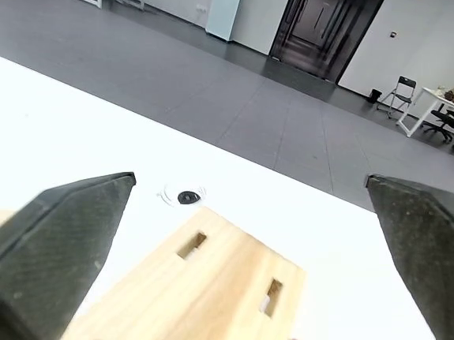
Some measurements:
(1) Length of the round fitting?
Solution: The overall length of the round fitting works out to 0.068 meters.
